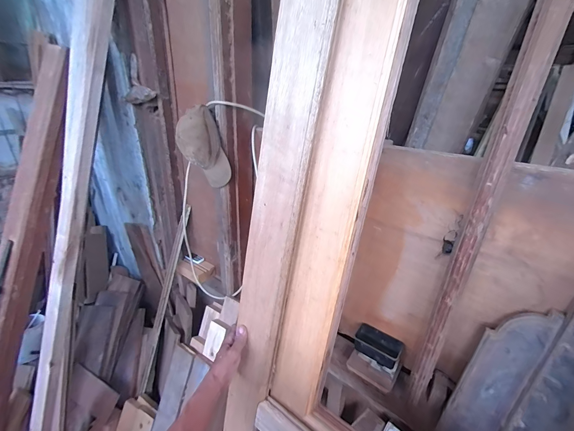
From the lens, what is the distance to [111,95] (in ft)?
3.821

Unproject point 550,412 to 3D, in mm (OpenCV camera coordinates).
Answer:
(544, 406, 564)

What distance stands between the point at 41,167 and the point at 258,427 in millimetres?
1245

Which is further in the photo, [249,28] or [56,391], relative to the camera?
[56,391]

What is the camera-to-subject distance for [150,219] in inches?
53.85

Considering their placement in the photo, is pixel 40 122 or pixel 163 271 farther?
pixel 163 271

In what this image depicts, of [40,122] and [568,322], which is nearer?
[568,322]

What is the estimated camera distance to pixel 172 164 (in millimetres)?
1257

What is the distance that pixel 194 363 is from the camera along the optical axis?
3.634ft

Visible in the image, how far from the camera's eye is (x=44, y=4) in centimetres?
124.3

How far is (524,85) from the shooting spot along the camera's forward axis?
0.437 metres

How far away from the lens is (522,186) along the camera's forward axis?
0.579m

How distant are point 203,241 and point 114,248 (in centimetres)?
75.0

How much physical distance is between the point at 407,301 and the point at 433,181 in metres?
0.370

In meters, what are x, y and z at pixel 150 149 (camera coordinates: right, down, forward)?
(-0.613, -0.297, 1.228)

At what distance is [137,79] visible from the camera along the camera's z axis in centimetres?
108.5

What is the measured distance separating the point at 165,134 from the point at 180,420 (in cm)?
106.8

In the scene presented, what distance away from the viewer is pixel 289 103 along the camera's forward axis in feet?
1.552

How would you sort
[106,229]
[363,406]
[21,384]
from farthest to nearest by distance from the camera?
[106,229] → [21,384] → [363,406]

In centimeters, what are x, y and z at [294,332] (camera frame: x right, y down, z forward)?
(1.7, 25.5, 59.7)

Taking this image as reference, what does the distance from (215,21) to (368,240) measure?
781mm

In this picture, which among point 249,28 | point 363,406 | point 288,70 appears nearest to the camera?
point 288,70

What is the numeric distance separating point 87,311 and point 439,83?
1.913 metres
